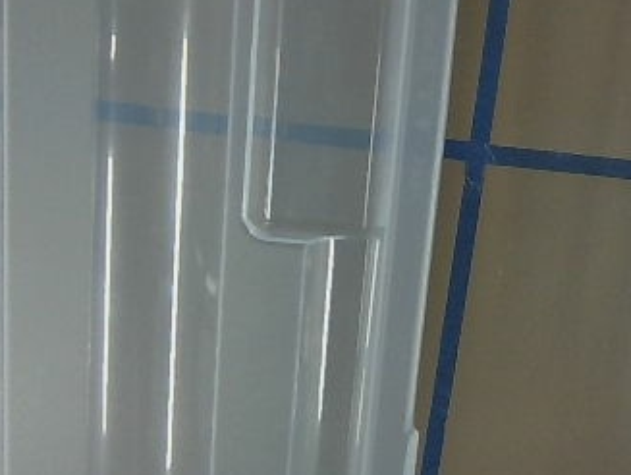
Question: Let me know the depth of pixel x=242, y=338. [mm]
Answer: 471

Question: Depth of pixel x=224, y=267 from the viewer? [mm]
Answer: 460

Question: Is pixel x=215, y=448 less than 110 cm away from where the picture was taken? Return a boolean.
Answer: True

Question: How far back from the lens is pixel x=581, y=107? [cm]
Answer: 43.5

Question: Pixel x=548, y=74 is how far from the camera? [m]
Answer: 0.431

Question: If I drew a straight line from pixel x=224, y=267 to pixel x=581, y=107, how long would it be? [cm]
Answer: 19.6

